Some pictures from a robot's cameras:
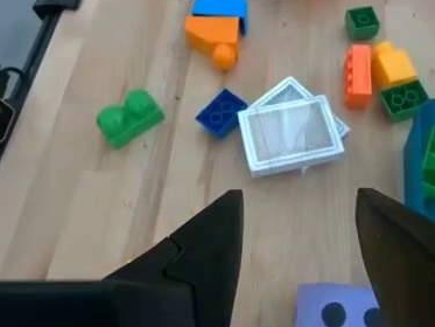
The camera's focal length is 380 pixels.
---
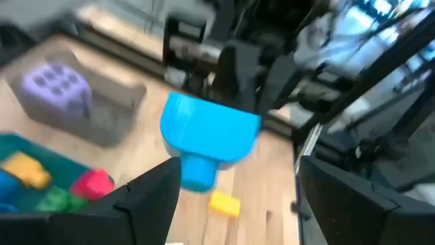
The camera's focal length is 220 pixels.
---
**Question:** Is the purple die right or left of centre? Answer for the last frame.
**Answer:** Left.

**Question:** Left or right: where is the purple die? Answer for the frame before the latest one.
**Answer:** Right.

